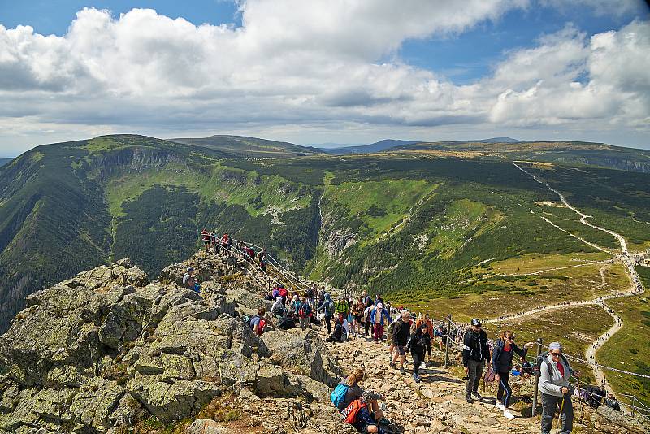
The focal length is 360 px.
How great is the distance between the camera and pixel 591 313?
203 ft

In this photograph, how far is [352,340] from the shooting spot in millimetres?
23828

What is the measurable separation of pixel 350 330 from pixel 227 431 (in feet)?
53.2

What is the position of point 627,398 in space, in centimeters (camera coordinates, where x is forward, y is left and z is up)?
(4047, -3372, -2023)

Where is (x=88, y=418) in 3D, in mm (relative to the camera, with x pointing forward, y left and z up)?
(13930, 9083, -7712)

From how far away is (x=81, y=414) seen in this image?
14.3m

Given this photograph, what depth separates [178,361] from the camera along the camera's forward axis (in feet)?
45.6

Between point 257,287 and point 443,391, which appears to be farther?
point 257,287

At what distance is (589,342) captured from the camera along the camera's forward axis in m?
51.5

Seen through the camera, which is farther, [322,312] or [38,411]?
[322,312]

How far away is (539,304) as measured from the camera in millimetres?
66625

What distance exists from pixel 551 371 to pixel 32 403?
21526 mm

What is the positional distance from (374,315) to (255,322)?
795 cm

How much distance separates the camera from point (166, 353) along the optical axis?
47.9 feet

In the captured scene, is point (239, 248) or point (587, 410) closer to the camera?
point (587, 410)

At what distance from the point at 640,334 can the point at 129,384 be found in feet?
233

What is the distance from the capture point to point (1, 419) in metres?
16.9

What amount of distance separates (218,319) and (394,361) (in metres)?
8.93

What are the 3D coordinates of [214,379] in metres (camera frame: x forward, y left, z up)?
(12.97, 3.93, -5.79)

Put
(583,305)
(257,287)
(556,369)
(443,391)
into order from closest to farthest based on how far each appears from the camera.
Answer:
(556,369) < (443,391) < (257,287) < (583,305)

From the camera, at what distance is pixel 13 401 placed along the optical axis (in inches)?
695

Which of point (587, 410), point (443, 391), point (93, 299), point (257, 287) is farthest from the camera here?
point (257, 287)

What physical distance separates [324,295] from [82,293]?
16134 millimetres
